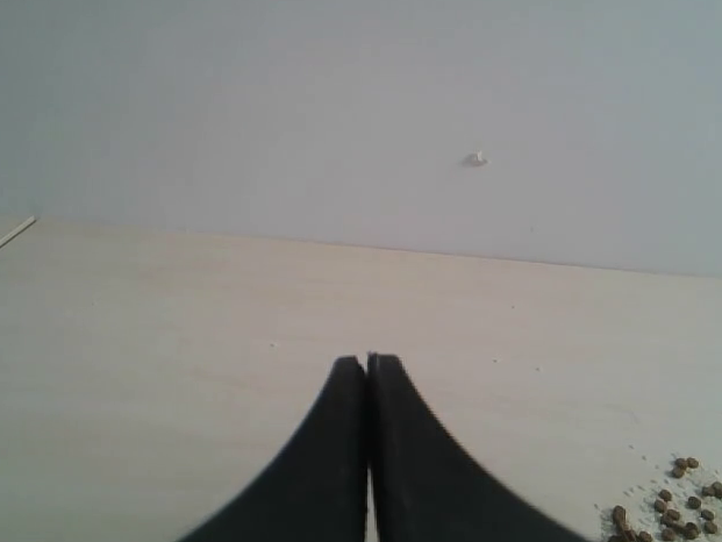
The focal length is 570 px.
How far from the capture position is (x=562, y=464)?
42.6 centimetres

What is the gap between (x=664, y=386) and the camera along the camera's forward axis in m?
0.524

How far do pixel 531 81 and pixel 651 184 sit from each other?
199 mm

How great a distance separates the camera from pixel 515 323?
0.600 m

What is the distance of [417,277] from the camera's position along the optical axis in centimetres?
67.6

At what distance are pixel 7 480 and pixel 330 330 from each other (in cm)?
27.9

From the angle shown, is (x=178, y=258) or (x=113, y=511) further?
(x=178, y=258)

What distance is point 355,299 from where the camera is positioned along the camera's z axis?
614 mm

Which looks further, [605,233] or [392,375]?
[605,233]

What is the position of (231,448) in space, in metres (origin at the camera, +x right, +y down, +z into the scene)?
(-0.091, 0.124, 0.410)

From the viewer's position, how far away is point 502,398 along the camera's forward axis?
48.8 cm

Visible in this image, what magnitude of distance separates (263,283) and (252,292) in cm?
2.4

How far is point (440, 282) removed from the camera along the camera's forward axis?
672mm

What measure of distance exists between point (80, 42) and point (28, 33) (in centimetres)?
5.6

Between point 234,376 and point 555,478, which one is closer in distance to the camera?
point 555,478

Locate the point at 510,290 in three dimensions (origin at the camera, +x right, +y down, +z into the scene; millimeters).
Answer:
(175, 22, 670)

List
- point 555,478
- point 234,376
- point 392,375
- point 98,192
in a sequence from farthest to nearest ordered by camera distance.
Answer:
1. point 98,192
2. point 234,376
3. point 555,478
4. point 392,375

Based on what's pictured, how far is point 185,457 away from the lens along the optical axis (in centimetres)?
39.9

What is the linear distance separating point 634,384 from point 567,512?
18.3 centimetres

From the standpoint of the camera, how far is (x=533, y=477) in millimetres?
412

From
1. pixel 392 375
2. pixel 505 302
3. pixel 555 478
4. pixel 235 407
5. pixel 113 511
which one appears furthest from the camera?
pixel 505 302

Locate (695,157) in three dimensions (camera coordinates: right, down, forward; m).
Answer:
(0.390, -0.132, 0.669)

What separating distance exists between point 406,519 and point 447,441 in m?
0.021
